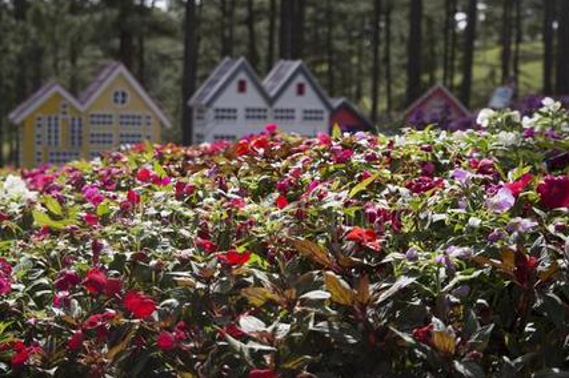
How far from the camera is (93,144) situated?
16.7 meters

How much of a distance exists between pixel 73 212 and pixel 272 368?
1924 mm

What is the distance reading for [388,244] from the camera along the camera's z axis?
2901 mm

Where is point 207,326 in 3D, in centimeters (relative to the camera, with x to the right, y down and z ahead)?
(-24, 43, 270)

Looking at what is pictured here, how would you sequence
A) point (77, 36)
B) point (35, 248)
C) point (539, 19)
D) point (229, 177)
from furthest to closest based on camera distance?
point (539, 19)
point (77, 36)
point (229, 177)
point (35, 248)

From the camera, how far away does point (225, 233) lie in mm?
3166

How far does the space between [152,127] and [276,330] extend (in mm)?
15090

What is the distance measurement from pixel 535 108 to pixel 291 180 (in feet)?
19.7

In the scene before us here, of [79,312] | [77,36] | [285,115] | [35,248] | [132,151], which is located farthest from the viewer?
[77,36]

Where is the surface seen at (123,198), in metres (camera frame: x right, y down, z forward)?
(-0.74, 0.05, 3.96)

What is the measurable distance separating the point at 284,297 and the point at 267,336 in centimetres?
21

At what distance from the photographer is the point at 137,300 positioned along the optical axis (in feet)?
8.38

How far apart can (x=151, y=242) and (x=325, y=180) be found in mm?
973

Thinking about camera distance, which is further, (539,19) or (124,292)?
(539,19)

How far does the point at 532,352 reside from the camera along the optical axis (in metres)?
2.40

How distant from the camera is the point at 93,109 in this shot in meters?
16.6

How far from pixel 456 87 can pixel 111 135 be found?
99.4 feet

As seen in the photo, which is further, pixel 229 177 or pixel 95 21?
pixel 95 21

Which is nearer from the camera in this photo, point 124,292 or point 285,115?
point 124,292

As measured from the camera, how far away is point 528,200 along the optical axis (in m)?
3.12

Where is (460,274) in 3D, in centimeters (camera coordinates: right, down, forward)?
(52, 25, 255)

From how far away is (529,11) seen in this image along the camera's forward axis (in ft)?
169

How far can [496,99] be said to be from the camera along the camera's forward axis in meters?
16.3
